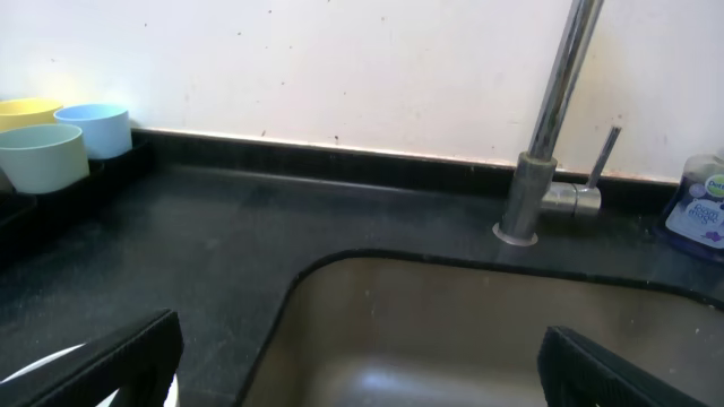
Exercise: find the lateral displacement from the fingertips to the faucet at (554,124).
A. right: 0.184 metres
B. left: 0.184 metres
A
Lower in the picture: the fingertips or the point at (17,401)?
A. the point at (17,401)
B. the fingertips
A
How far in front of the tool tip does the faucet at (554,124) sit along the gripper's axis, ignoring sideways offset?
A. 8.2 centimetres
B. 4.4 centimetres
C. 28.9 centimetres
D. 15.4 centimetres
C
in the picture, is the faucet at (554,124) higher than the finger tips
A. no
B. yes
B
